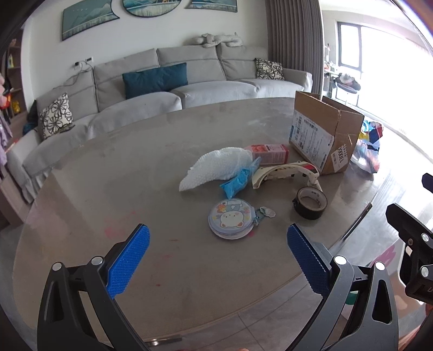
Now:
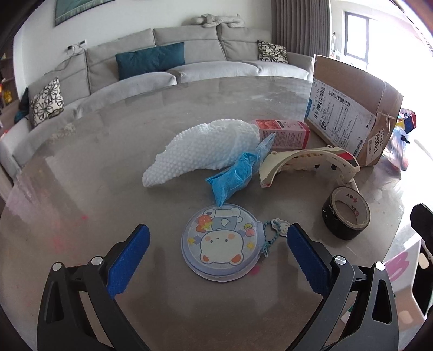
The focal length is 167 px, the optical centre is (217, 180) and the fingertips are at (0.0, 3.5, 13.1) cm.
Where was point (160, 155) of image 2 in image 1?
[190, 170]
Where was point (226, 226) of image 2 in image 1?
[234, 208]
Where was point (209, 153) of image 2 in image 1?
[221, 169]
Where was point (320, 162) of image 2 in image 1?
[295, 172]
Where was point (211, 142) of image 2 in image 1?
[223, 163]
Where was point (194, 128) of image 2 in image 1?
[211, 153]
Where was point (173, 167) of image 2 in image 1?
[200, 178]
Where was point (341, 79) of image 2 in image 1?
[312, 110]
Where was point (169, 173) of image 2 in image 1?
[198, 182]
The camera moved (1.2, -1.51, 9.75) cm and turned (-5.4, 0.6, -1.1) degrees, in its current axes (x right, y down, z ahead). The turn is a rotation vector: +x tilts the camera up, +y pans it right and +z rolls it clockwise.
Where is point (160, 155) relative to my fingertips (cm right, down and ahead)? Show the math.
Same point in image 1: (190, 170)
Lens distortion: too large to triangulate
Estimated depth ≈ 15.4 cm
Right of the camera ≈ -5.5 cm
Down from the camera ≈ -2.5 cm
From the fingertips = (right, down, depth) − fingertips = (-5.5, -2.5, 15.4) − (0.0, 3.5, 13.1) = (-5.5, -6.0, 2.3) cm
Between the fingers? no
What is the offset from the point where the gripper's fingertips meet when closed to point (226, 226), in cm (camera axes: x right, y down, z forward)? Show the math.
Same point in image 1: (234, 208)
Lens distortion: small
Without the rotation = (234, 208) rotated by (5.4, -0.6, 1.1) degrees = (232, 192)
Parallax in y = 192 − 226 = -34 px
Pixels from centre = 192 − 180 = 12 px
Depth = (focal length × move down − pixels from centre × move ahead) / parallax = (167 × (-1.51) − 12 × 9.75) / (-34) = (-252.17 − 117) / (-34) = -369.17 / (-34) = 10.9 cm
Right of the camera = (x − centre x) × depth / focal length = (226 − 217) × 10.9 / 167 = 0.6 cm
Down from the camera = (y − centre y) × depth / focal length = (226 − 180) × 10.9 / 167 = 3.0 cm
From the fingertips = (right, down, depth) − fingertips = (0.6, 3.0, 10.9) − (0.0, 3.5, 13.1) = (0.6, -0.5, -2.2) cm
Between the fingers? yes
